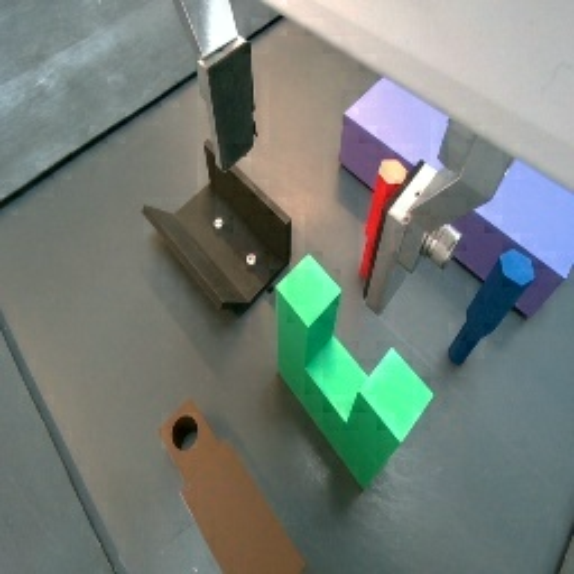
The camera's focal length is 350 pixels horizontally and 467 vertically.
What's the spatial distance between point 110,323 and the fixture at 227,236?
About 129 millimetres.
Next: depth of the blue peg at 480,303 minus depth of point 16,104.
About -140 millimetres.
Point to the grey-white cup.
There isn't a grey-white cup in this view.
